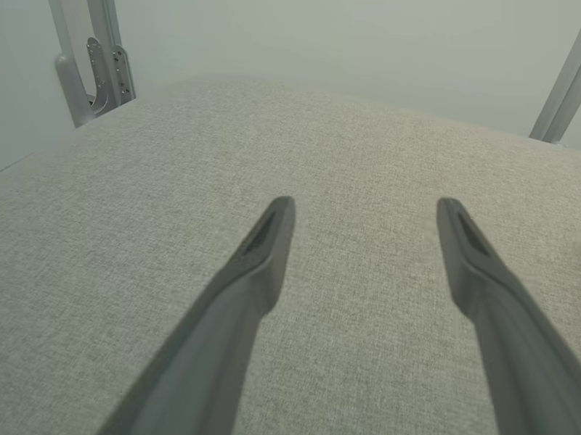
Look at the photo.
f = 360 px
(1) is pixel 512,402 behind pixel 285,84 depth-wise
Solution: No
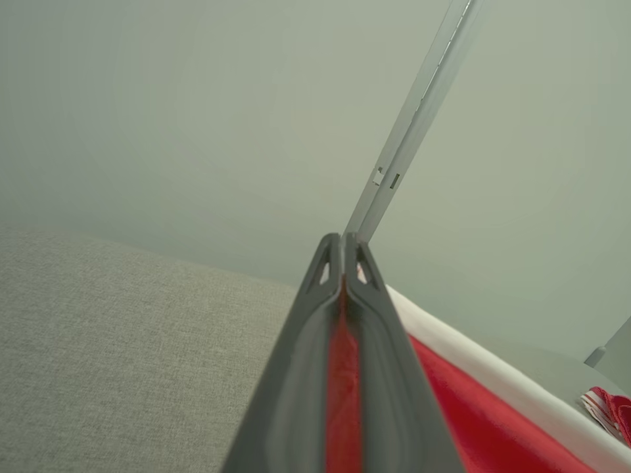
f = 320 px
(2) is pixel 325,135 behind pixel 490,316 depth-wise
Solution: No
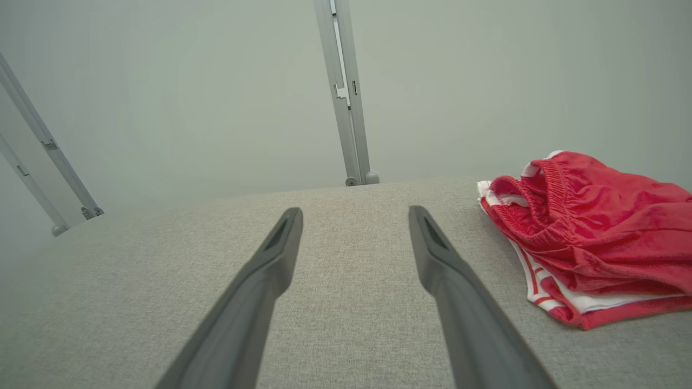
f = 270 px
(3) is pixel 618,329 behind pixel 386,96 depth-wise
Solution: No
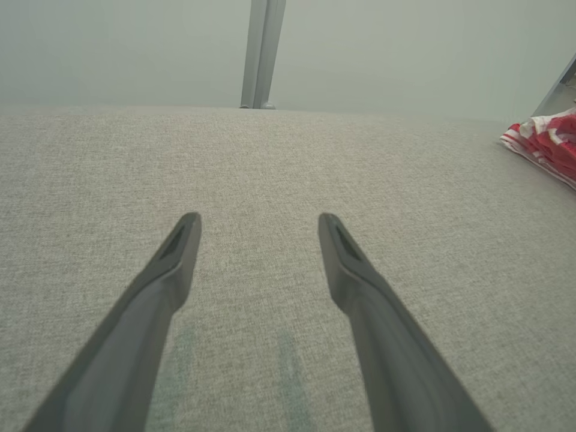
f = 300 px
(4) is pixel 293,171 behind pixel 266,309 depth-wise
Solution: Yes
